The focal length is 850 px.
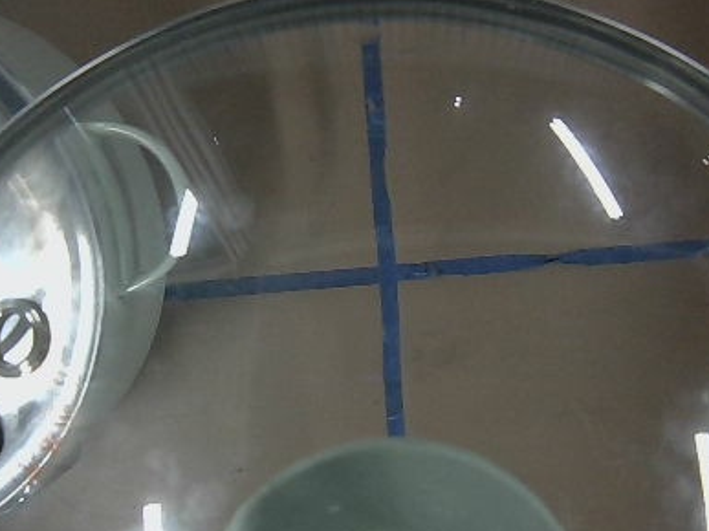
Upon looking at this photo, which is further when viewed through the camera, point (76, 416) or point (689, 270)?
point (689, 270)

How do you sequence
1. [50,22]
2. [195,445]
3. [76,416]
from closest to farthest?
[76,416] < [50,22] < [195,445]

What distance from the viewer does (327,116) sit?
1.515 feet

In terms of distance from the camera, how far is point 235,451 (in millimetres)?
487

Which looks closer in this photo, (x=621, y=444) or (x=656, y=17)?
(x=656, y=17)

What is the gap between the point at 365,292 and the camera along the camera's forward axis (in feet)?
1.566

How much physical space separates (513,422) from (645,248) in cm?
12.2

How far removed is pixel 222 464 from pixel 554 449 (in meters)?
0.193

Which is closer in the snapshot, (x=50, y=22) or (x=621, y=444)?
(x=50, y=22)

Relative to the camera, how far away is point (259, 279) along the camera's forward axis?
1.556 ft

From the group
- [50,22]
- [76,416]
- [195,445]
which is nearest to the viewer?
[76,416]

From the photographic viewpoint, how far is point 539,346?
48.4 cm

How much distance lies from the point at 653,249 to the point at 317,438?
21.6cm

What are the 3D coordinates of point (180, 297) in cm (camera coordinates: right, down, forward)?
(-9.7, 1.8, 47.3)

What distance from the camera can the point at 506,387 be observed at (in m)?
0.487

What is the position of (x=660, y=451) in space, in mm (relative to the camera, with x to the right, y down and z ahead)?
(177, 108, 494)

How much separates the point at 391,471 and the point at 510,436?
356 millimetres

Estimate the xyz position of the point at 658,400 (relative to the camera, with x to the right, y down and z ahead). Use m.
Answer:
(0.174, 0.077, 0.490)

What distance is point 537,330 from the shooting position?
0.483 meters

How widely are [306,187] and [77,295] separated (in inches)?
6.69

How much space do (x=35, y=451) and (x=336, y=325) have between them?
0.194 meters

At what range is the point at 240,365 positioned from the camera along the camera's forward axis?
48.0cm

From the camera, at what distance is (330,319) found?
1.571 ft
